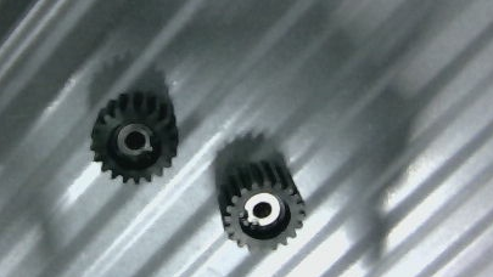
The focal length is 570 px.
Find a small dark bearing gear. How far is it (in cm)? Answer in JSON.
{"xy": [135, 130], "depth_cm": 13.9}
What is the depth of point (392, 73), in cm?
14.5
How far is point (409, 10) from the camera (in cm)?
14.1
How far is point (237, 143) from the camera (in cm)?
15.0
